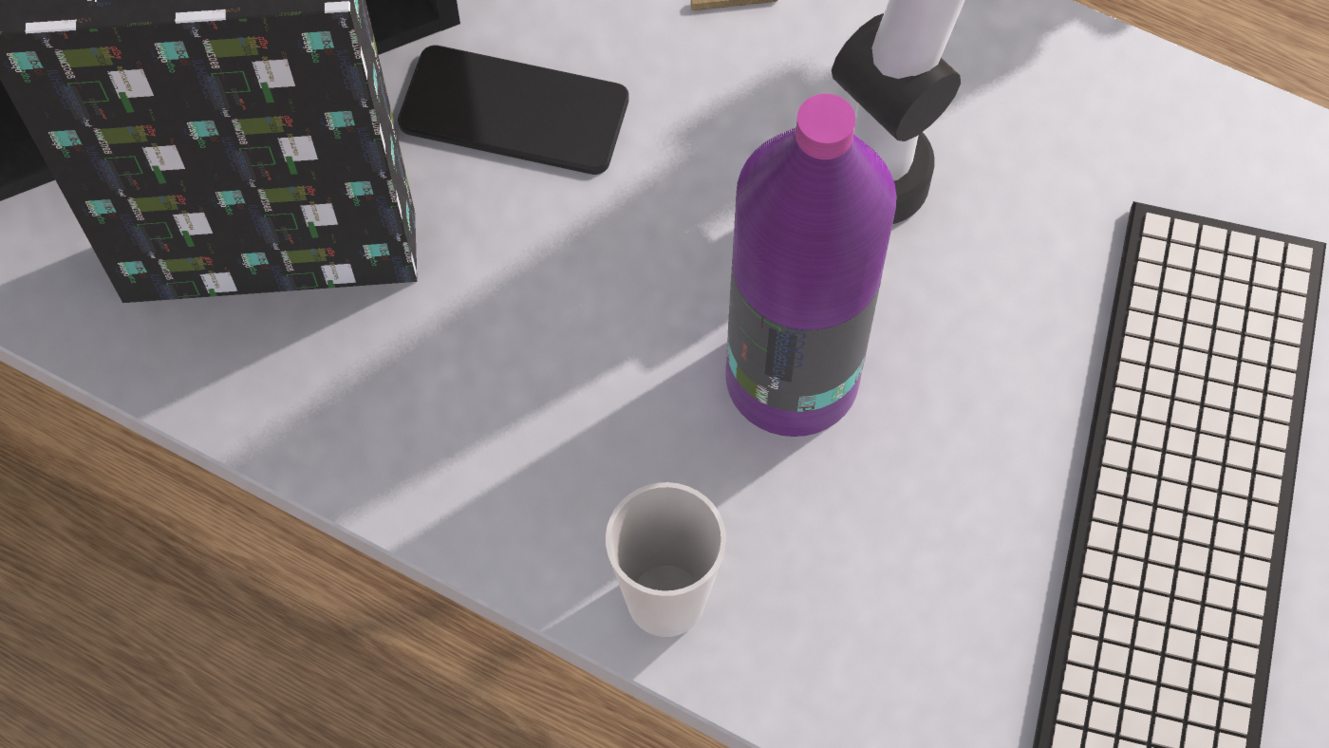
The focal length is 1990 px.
| camera proximity the bottle at (x=806, y=271) vs the keyboard at (x=1185, y=490) | The bottle |
| depth reading for the cup at (x=665, y=554) | 1.23 m |
| pixel (x=1146, y=606) camera range | 1.21 m |
